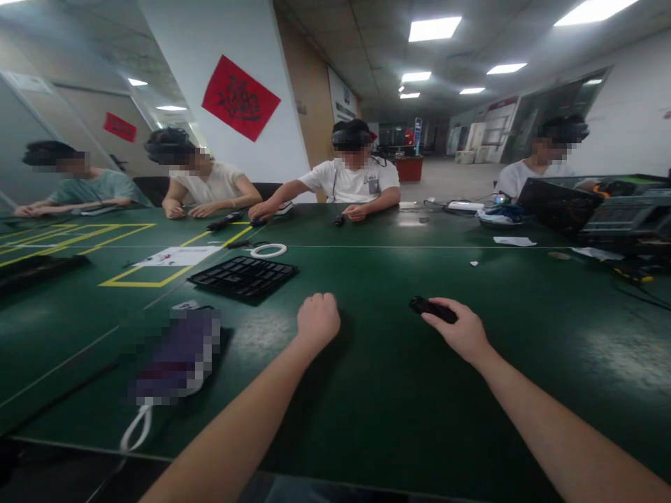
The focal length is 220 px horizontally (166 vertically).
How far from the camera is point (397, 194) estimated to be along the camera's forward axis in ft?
3.517

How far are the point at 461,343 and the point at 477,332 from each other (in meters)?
0.033

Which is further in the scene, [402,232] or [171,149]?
[171,149]

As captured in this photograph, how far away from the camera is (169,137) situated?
3.753 ft

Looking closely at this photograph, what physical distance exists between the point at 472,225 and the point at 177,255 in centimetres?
109.4

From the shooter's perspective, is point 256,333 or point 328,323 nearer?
point 328,323

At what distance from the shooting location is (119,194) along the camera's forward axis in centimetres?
187.3

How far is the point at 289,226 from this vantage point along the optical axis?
99.2 cm

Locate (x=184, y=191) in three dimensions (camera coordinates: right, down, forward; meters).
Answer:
(-0.926, -0.497, 1.487)

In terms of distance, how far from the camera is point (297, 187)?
119.6 centimetres

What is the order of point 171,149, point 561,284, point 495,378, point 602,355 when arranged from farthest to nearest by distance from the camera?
point 171,149, point 561,284, point 602,355, point 495,378

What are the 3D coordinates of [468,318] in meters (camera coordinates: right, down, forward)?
(0.208, 0.138, 0.315)

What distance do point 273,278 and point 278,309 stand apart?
0.134 meters

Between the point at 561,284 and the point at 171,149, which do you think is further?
the point at 171,149

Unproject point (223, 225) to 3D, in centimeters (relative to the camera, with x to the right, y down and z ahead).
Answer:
(-49.4, -15.3, 104.9)

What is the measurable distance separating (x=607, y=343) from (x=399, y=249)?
0.505 meters

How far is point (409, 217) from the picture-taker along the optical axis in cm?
95.4

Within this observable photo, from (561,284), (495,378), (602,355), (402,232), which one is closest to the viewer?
(495,378)

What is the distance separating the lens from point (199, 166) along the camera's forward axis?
1231 mm

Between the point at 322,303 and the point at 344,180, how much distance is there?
1064 millimetres

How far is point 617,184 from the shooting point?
0.825 meters

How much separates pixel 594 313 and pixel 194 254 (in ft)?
3.636

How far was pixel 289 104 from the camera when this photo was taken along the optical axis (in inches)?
96.02
